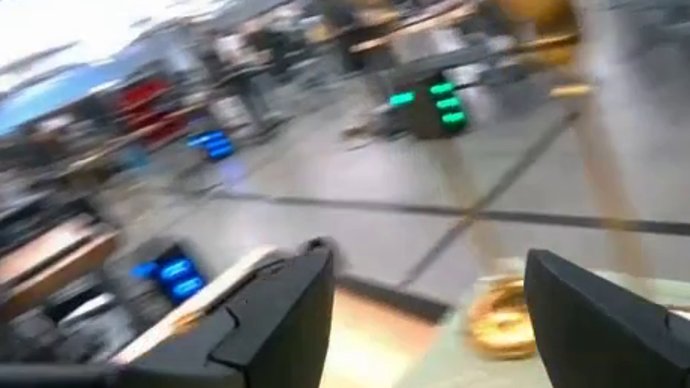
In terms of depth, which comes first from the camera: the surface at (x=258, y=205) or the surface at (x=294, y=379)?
The surface at (x=294, y=379) is closest.
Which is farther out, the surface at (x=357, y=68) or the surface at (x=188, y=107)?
I'd go with the surface at (x=188, y=107).
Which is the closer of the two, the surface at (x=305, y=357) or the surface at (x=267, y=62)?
The surface at (x=305, y=357) is nearer.
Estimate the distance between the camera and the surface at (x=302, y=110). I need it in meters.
6.13 m.
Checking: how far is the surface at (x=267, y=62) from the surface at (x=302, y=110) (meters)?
0.73 m
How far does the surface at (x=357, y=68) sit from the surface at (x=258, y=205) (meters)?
I'd say 1.54 m.
